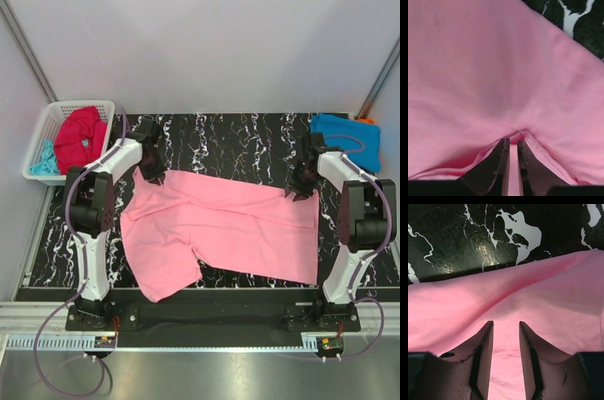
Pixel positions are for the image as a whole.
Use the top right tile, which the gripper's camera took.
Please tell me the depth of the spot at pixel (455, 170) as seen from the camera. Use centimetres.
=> 18.7
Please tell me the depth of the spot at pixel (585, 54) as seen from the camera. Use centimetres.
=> 15.7
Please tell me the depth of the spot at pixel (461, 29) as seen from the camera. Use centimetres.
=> 14.2
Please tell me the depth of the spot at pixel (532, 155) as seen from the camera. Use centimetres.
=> 11.1
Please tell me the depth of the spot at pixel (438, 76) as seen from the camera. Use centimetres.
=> 15.1
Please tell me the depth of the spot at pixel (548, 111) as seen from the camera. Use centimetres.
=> 17.3
